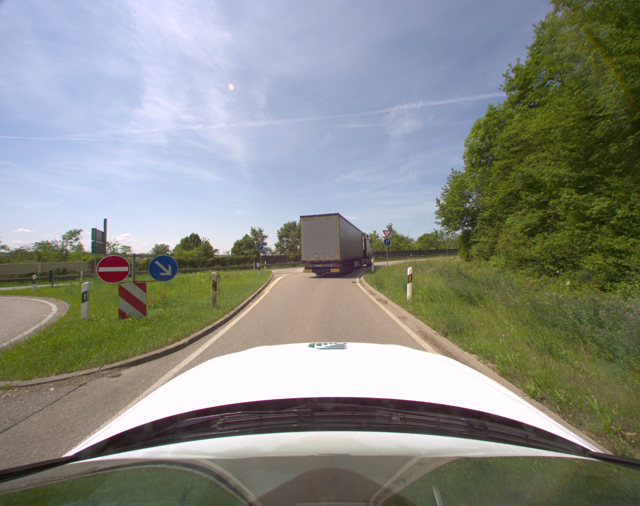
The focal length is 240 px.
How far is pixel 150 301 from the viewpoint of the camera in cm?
564

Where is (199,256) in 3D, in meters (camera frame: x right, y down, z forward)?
(-19.64, 0.82, 37.73)

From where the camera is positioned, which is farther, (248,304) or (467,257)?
(467,257)

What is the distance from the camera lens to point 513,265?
12496mm

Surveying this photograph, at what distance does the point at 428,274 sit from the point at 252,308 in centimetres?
711

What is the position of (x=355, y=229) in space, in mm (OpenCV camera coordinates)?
(2944, -2078, 22425)

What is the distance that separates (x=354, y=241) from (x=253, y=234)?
103ft

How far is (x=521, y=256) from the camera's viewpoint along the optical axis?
39.6ft

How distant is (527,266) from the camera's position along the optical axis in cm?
1160

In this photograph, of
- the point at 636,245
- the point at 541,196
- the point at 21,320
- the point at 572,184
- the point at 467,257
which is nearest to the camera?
the point at 636,245

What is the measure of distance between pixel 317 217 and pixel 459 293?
9632 mm

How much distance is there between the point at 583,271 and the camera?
7.95m

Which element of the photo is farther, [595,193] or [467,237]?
[467,237]

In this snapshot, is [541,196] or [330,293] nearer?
[330,293]

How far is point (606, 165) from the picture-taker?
7.38m

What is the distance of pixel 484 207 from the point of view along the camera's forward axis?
757 inches

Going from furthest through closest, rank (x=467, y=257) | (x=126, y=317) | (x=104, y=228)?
1. (x=467, y=257)
2. (x=104, y=228)
3. (x=126, y=317)

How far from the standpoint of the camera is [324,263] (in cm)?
1820

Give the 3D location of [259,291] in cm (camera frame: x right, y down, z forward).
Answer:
(-260, 155, 954)

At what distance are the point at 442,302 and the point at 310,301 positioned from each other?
150 inches

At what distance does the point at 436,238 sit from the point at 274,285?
70.1m

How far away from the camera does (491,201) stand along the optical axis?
16.2 m

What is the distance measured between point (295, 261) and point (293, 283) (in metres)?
25.9
